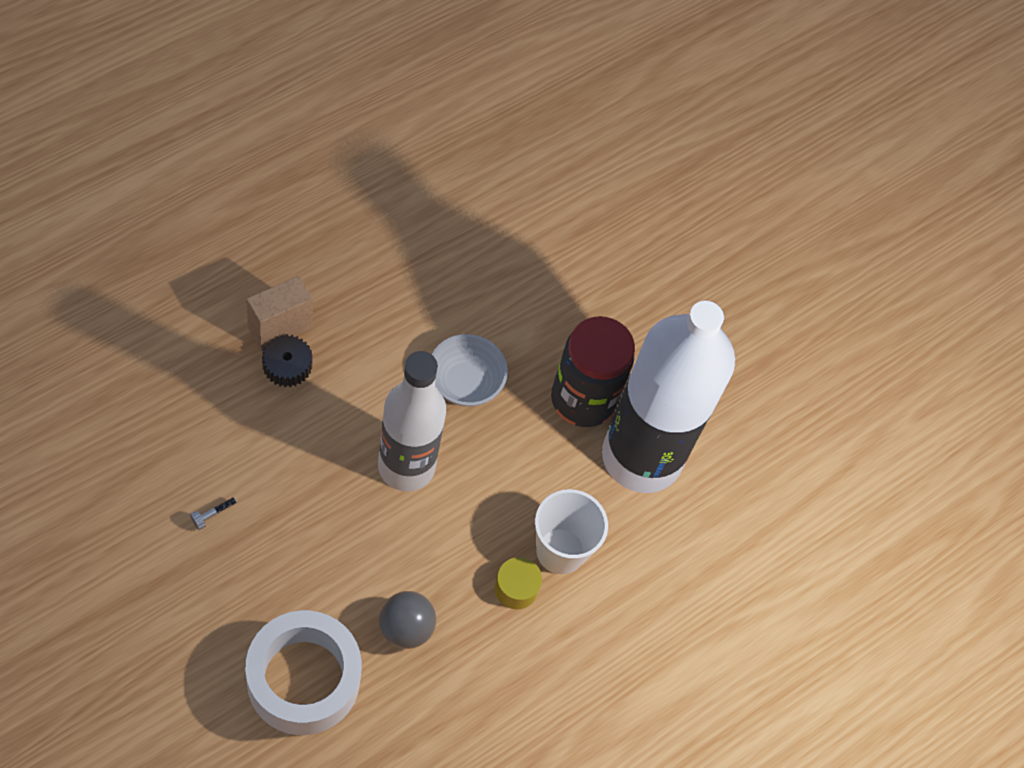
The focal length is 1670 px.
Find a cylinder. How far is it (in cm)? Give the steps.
Location: (518, 583)
Edge pixels: (510, 607), (526, 559)
Apparent size = sqrt((526 - 510)**2 + (607 - 559)**2) = 51 px
Physical size ~ 5.0 cm
Depth = focal length * physical size / apparent size = 1670 * 5.0 / 51 = 163.7 cm
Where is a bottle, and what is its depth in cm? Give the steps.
Location: (668, 399)
Edge pixels: (630, 376), (710, 415)
Apparent size = sqrt((710 - 630)**2 + (415 - 376)**2) = 89 px
Physical size ~ 8.5 cm
Depth = focal length * physical size / apparent size = 1670 * 8.5 / 89 = 159.5 cm
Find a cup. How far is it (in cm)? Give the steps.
Location: (569, 530)
Edge pixels: (572, 490), (572, 571)
Apparent size = 571 - 490 = 81 px
Physical size ~ 8.1 cm
Depth = focal length * physical size / apparent size = 1670 * 8.1 / 81 = 167.0 cm
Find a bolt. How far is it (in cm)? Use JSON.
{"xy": [210, 513], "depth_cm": 167.6}
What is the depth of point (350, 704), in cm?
159.8
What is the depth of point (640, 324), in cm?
184.3
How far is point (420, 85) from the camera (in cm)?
195.0
